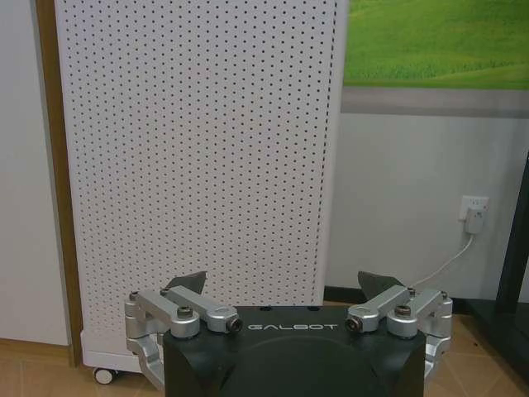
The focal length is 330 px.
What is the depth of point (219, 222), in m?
0.656
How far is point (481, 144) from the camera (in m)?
1.038
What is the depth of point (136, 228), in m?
0.680
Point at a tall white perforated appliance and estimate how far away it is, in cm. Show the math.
Position in the image: (199, 165)
Edge pixels: (70, 176), (331, 176)
Size in the image = 331 − 70 = 261 px
True size ≈ 53.5 cm
Depth = focal length × true size ÷ size in the image = 330 × 53.5 ÷ 261 = 67.6 cm
